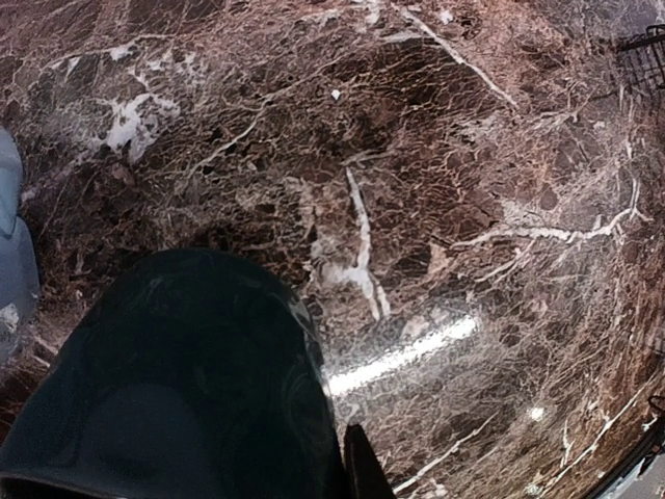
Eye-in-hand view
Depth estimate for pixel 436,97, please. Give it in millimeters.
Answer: 154 mm
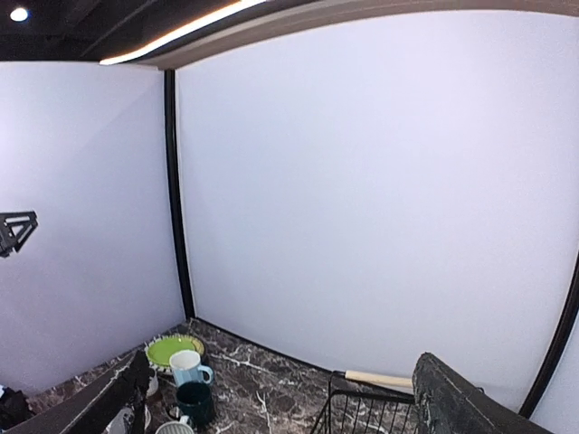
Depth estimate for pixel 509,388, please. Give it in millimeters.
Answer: 543 mm
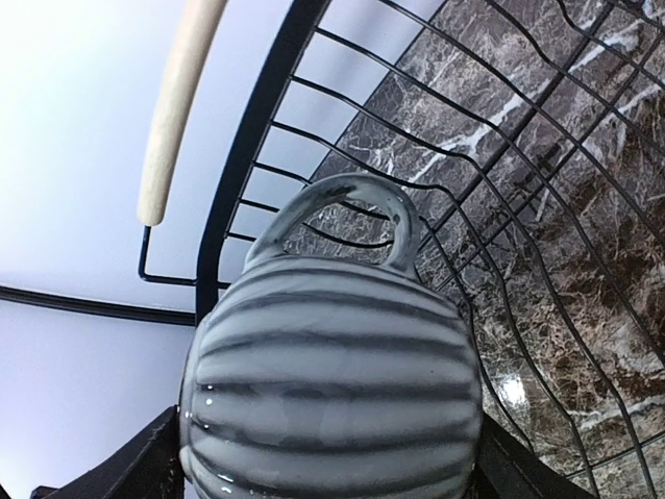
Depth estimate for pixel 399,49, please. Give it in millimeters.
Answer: 343 mm
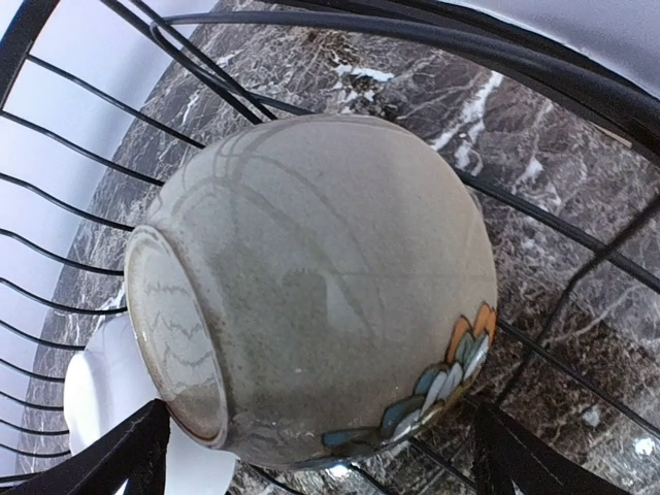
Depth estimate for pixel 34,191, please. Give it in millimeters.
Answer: 305 mm
